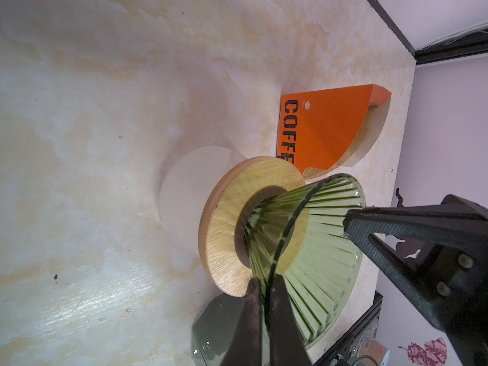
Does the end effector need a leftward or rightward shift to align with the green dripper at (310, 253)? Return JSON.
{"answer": "right"}

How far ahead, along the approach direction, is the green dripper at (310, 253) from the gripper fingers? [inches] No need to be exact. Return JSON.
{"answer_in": 2}

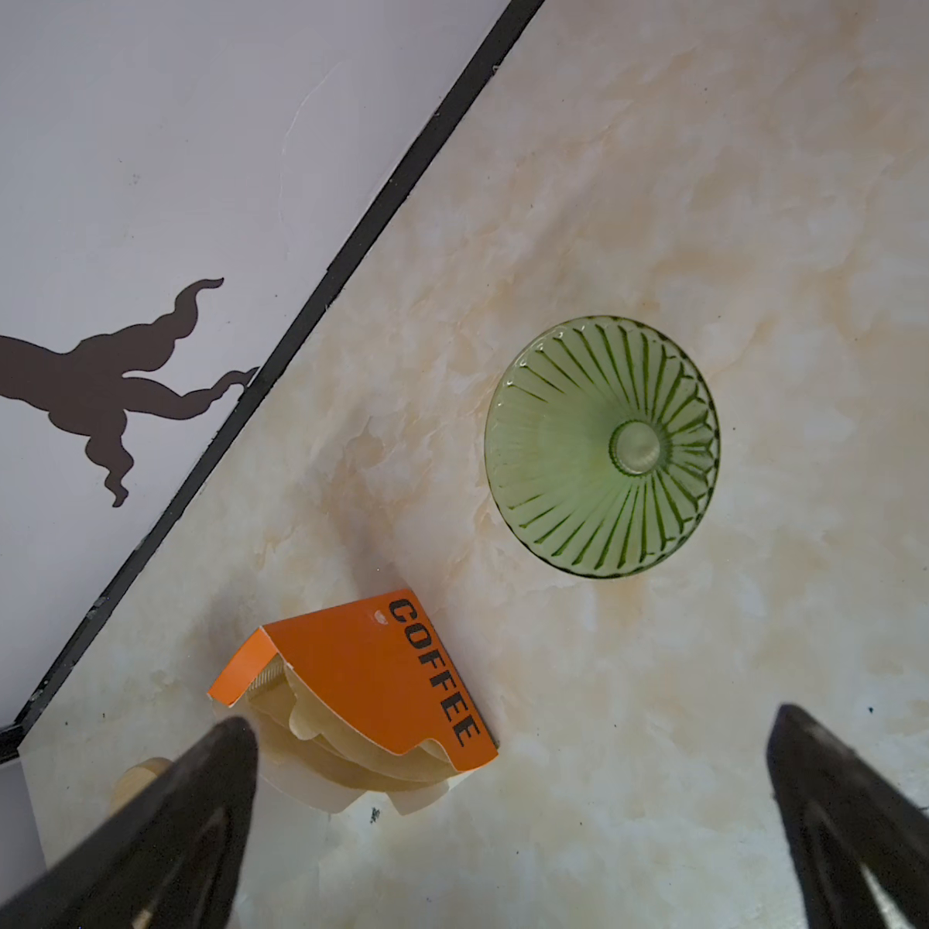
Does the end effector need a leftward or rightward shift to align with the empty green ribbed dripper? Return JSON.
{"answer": "right"}

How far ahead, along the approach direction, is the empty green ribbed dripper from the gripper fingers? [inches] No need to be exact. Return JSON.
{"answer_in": 6}

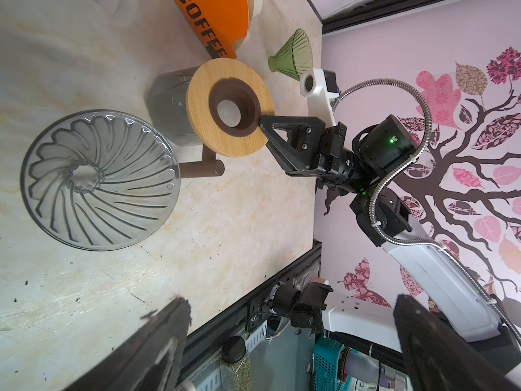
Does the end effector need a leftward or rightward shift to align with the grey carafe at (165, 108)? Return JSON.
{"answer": "left"}

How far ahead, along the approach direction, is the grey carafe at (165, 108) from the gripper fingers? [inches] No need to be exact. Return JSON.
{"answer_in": 9}

